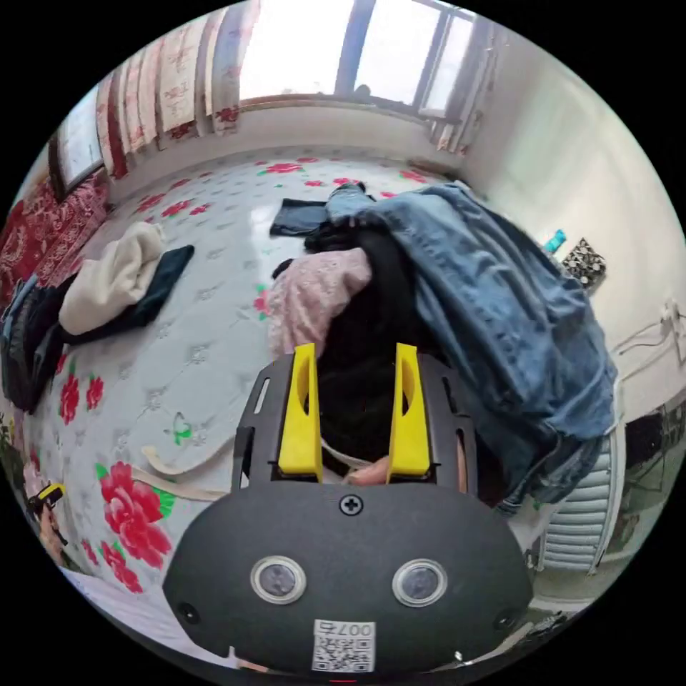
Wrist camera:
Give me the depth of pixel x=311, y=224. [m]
0.448 meters
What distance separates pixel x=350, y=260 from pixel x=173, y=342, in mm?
326 millimeters
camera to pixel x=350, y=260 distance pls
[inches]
9.2 inches
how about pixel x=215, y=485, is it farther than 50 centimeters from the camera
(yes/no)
No
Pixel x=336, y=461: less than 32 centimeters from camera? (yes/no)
Yes
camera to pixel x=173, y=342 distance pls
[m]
0.275 meters
